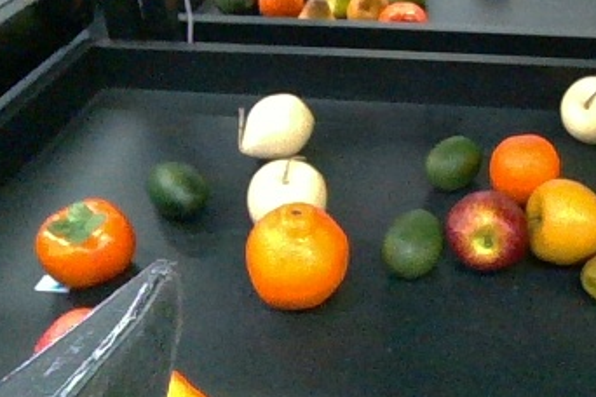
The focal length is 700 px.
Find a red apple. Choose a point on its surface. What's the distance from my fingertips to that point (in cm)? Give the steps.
Where the fingertips would meet: at (455, 288), depth ≈ 10.0 cm
Red apple: at (488, 223), depth ≈ 66.2 cm
Forward = object depth - fingertip depth = 66.2 - 10.0 = 56.2 cm
Right of the fingertips ≈ 7.5 cm
Down from the fingertips ≈ 6.5 cm
Distance = √(forward² + right² + down²) = √(56.2² + 7.5² + 6.5²) = 57.1 cm
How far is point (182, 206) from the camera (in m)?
0.746
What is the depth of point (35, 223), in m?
0.762
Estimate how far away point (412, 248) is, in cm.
66.9
